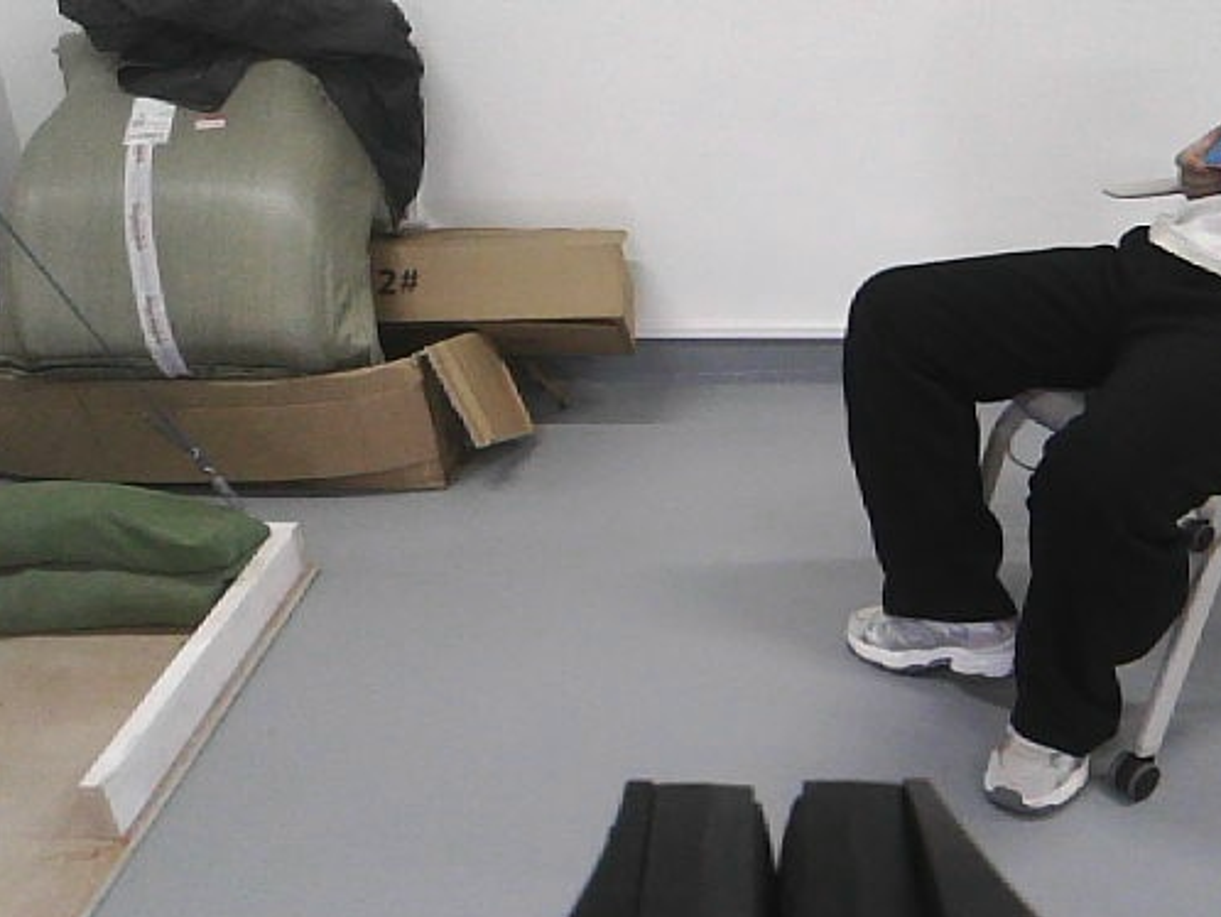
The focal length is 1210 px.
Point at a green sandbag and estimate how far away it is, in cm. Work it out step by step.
Pixel: (77, 525)
Opposite edges: (129, 569), (132, 485)
Size in pixels = sqrt((132 - 129)^2 + (569 - 485)^2) = 84 px
True size: about 12.8 cm
Depth = focal length * true size / size in pixels = 1210 * 12.8 / 84 = 184.4 cm
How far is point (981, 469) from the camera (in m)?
1.73
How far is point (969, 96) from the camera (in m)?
2.40
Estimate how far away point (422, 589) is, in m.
1.94
